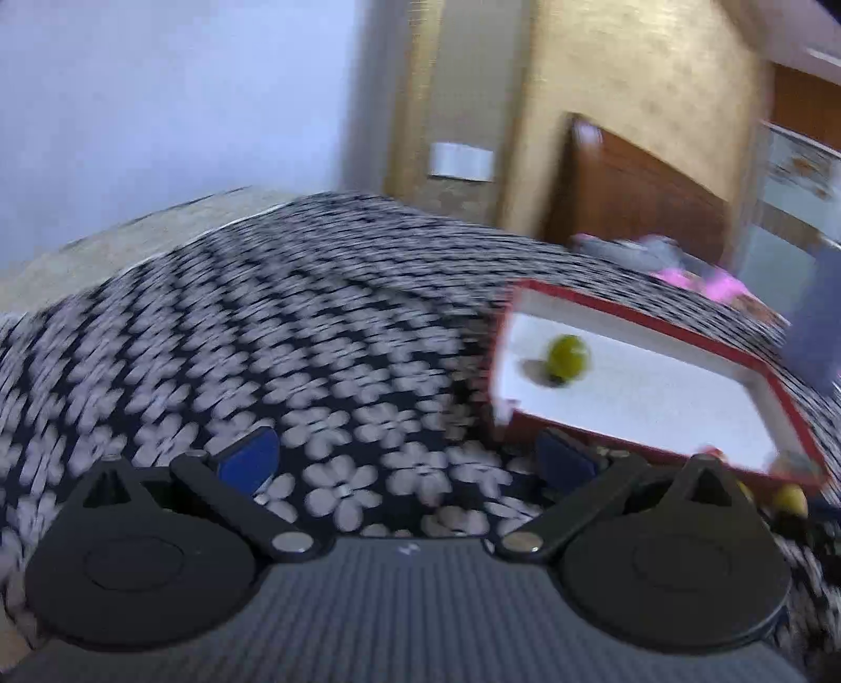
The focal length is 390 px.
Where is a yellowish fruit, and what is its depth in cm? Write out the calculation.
Location: (567, 359)
Edge pixels: (567, 334), (567, 381)
Span in pixels = 381 - 334 = 47 px
True span ≈ 3.4 cm
Distance from the camera = focal length * true span / span in pixels = 390 * 3.4 / 47 = 28.2 cm
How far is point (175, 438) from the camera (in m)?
0.169
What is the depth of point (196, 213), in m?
0.542
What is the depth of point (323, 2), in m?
0.666
